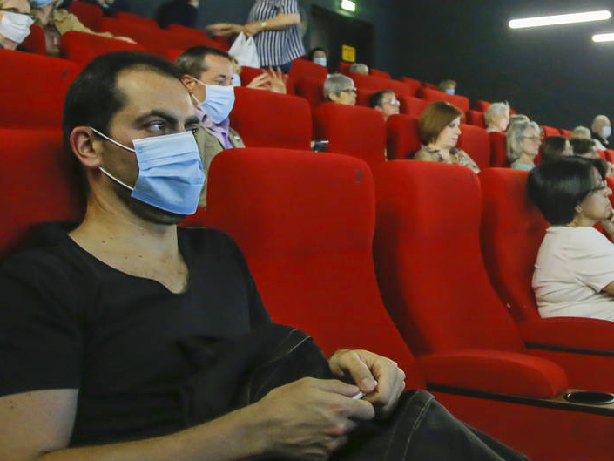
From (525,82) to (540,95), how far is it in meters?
0.28

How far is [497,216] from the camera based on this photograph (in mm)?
2136

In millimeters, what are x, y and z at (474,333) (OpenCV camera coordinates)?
(448, 274, 1866)

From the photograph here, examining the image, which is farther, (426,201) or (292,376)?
(426,201)

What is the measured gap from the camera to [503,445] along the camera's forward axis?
0.95 meters

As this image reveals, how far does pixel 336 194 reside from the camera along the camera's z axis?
1540 mm

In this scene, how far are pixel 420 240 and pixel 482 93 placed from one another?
8.24m

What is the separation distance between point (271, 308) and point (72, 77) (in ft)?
3.39

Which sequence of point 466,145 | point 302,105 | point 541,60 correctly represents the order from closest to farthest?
1. point 302,105
2. point 466,145
3. point 541,60

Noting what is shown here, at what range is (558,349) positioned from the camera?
1932mm

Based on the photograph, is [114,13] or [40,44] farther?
[114,13]

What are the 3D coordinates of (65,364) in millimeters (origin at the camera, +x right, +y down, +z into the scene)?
(-287, 160, 874)

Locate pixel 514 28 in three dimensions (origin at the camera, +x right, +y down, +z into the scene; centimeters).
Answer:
(280, -273, 923)

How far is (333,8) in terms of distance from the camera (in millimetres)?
8761

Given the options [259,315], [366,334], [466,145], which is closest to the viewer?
[259,315]

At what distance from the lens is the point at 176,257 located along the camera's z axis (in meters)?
1.13

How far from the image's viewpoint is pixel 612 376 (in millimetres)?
1848

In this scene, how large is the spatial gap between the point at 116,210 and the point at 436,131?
7.69 ft

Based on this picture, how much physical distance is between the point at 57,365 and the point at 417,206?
3.56 ft

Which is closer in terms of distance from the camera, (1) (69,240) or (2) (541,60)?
(1) (69,240)

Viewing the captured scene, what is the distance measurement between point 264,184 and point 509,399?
69 centimetres

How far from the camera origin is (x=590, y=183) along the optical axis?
2.13m

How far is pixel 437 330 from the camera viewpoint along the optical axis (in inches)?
68.3
